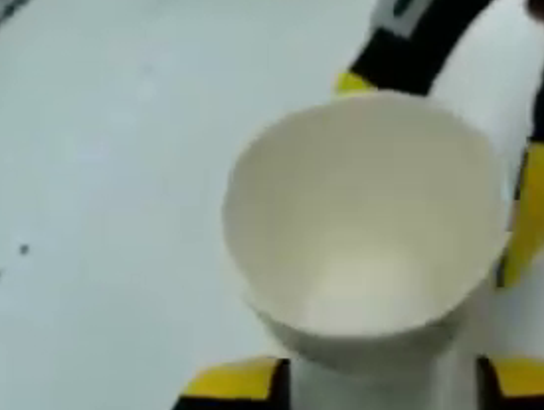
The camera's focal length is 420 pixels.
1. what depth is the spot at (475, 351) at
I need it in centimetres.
16.9 cm.
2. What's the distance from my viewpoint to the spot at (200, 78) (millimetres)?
349 mm.
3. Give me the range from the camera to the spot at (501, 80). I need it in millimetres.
268 mm.
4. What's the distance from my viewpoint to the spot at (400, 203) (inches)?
4.8 in.
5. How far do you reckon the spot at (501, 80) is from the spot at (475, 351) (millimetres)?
205 mm.
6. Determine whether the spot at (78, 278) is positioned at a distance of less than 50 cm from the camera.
Yep.
